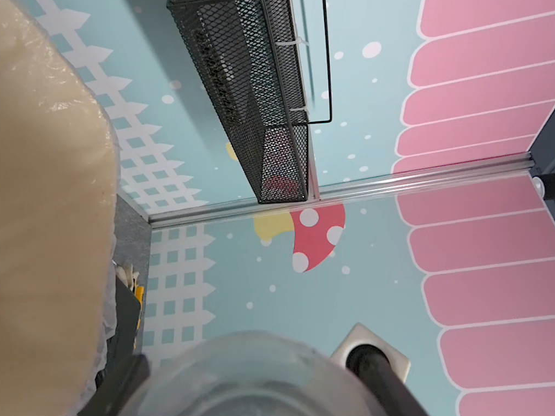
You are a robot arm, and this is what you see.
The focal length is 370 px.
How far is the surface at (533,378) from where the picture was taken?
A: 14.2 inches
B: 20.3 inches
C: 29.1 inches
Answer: C
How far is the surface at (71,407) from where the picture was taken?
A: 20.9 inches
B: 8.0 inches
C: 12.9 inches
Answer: B
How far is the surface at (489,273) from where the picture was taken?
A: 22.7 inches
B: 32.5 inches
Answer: B
